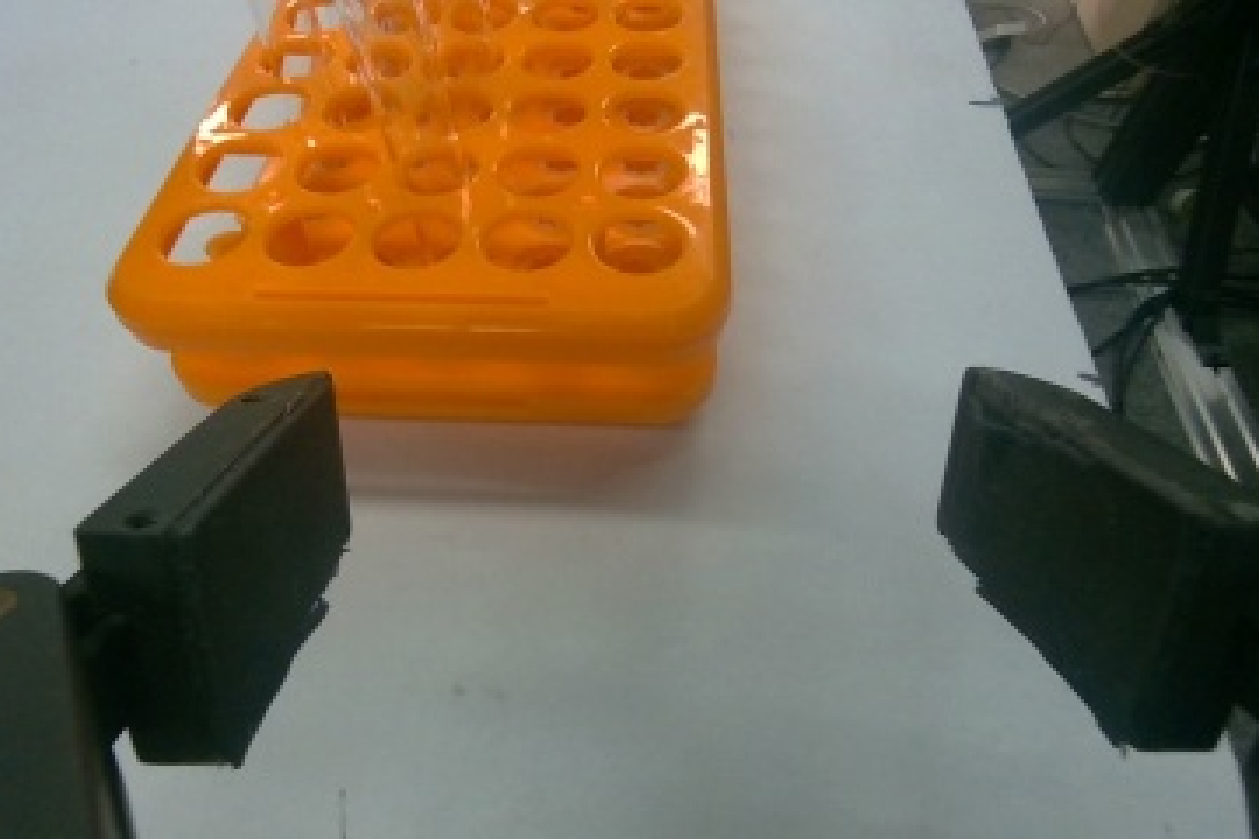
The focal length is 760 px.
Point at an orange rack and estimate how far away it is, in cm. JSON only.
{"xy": [512, 295], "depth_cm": 14.5}
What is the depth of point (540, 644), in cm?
15.3
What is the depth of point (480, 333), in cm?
14.5
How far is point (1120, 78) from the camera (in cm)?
115.0
